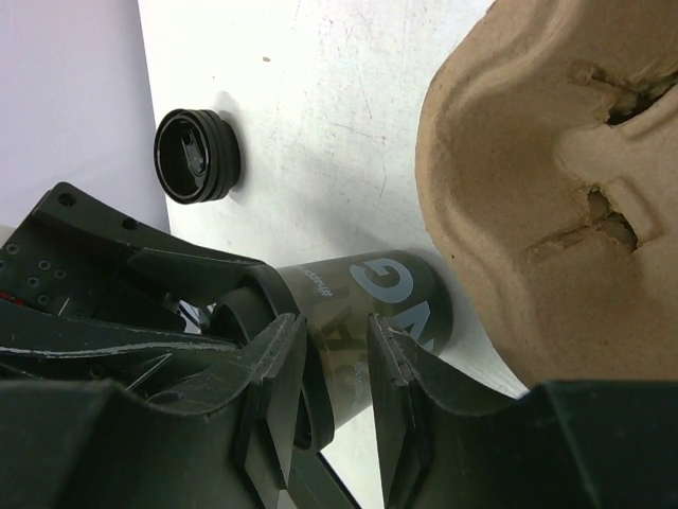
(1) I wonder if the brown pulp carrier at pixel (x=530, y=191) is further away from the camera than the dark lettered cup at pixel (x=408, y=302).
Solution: nope
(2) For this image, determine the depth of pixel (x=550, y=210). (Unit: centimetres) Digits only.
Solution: 11.9
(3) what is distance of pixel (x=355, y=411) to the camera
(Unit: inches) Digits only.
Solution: 7.1
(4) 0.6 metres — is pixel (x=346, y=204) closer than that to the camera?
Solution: yep
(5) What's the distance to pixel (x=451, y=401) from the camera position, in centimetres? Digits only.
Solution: 7.0
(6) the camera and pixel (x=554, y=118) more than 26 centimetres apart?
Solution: nope
